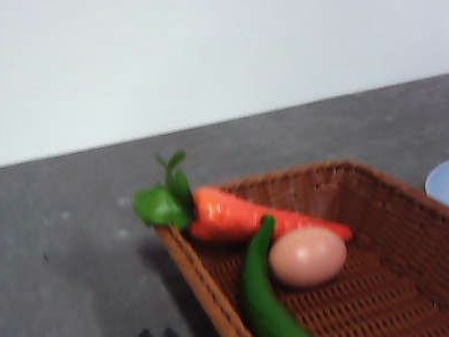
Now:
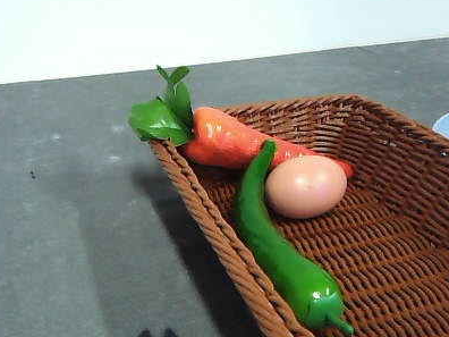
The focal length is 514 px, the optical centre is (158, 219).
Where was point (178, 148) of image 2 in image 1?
[181, 231]
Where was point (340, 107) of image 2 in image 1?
[334, 172]
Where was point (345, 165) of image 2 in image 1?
[344, 230]
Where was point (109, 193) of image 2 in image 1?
[120, 271]
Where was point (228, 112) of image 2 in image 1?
[226, 189]
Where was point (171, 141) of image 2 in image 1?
[174, 224]
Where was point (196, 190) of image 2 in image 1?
[202, 277]
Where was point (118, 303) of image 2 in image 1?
out of view
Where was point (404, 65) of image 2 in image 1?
[394, 110]
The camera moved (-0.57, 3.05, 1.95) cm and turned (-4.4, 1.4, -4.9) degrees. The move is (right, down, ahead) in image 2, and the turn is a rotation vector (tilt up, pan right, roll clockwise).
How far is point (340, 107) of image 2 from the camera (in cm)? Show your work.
Same point in image 1: (334, 172)
Lens distortion: small
Corrected for the turn = (334, 172) rotated by (4.4, -1.4, 4.9) degrees = (327, 147)
Shift in y = 147 - 107 = 40 px
Pixels from centre = 147 - 219 = -72 px
Depth = (focal length * move down - pixels from centre * move ahead) / shift = (514 * 3.05 - (-72) * 1.95) / 40 = (1567.7 - (-140.4)) / 40 = 1708.1 / 40 = 42.7 cm
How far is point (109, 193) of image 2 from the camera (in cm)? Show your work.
Same point in image 1: (120, 271)
Lens distortion: small
Corrected for the turn = (120, 271) rotated by (4.4, -1.4, 4.9) degrees = (105, 228)
Shift in y = 228 - 193 = 35 px
Pixels from centre = 228 - 219 = 9 px
Depth = (focal length * move down - pixels from centre * move ahead) / shift = (514 * 3.05 - 9 * 1.95) / 35 = (1567.7 - 17.55) / 35 = 1550.15 / 35 = 44.3 cm
